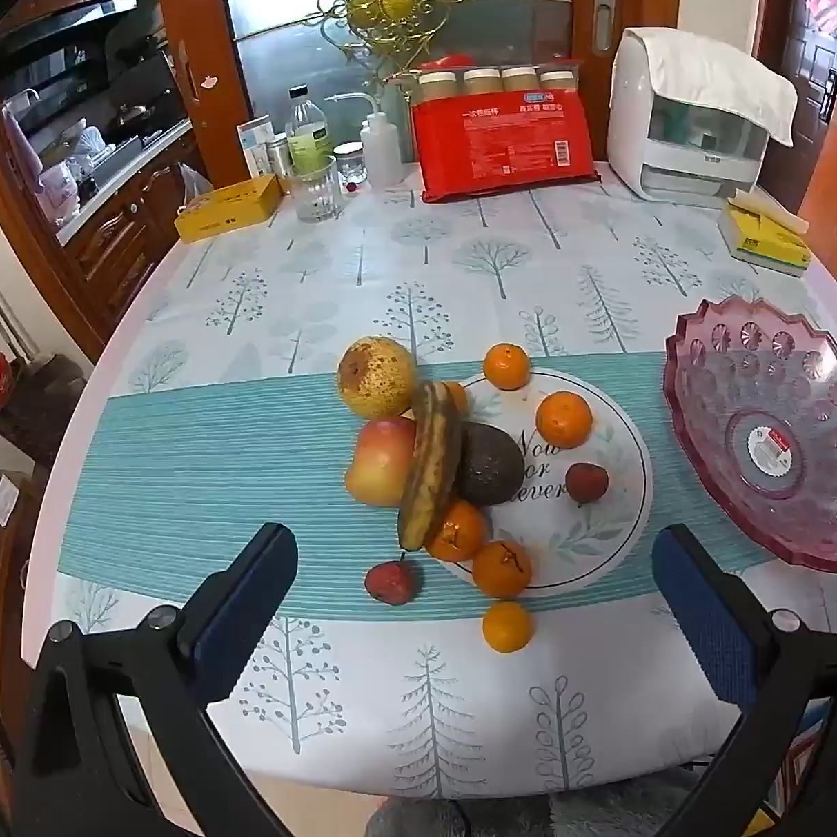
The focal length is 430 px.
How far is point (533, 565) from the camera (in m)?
0.289
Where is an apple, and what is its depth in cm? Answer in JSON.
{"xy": [377, 470], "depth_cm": 27.8}
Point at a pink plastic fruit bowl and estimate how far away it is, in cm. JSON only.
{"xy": [776, 417], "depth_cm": 34.7}
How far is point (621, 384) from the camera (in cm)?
38.1
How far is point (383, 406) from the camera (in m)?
0.333
